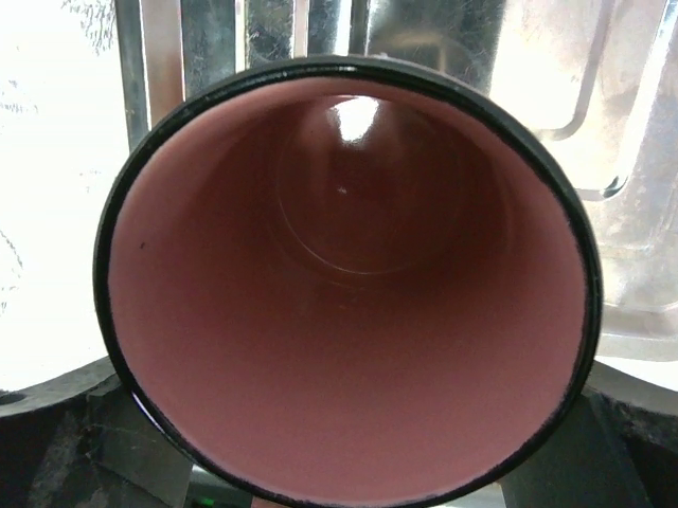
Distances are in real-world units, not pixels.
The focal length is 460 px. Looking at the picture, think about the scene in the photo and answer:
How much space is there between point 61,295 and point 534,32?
0.780 ft

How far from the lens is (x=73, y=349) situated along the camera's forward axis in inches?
9.35

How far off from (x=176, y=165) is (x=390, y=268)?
9.3 cm

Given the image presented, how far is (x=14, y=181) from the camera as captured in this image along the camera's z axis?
20.6 centimetres

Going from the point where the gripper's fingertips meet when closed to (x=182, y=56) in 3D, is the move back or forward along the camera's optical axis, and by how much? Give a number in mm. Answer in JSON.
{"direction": "forward", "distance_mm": 28}

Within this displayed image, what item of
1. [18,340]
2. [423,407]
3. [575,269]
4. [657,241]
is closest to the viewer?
[575,269]

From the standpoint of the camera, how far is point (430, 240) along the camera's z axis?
15.4 centimetres

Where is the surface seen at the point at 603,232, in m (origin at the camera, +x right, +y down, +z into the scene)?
(0.109, -0.009, 0.186)

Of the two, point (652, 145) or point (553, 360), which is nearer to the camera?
point (553, 360)

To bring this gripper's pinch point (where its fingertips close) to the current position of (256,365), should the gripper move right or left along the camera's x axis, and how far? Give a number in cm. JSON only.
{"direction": "left", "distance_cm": 2.1}

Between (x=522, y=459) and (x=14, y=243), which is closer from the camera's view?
(x=522, y=459)

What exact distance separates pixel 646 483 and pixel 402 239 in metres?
0.106

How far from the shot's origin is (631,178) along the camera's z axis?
0.578 ft

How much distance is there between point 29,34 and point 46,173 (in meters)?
0.056

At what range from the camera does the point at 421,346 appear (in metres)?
0.116

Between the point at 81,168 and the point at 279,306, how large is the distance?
13.2 cm

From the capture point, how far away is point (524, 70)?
6.55 inches

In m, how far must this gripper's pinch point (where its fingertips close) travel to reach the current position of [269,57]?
0.101

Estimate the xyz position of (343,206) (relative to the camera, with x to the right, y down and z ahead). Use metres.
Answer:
(0.002, -0.016, 0.157)

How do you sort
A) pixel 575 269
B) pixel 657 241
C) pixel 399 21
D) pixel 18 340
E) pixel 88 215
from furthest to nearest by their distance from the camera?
pixel 18 340 > pixel 88 215 > pixel 657 241 > pixel 399 21 > pixel 575 269

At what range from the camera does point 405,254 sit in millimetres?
157

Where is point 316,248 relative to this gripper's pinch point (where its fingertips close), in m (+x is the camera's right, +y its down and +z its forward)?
(-0.009, -0.022, 0.009)

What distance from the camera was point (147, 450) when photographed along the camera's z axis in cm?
9.3

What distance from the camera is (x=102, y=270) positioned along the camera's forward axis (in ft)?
0.244

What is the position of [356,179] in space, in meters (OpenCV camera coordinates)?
(0.006, -0.025, 0.156)

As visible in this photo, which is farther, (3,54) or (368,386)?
(3,54)
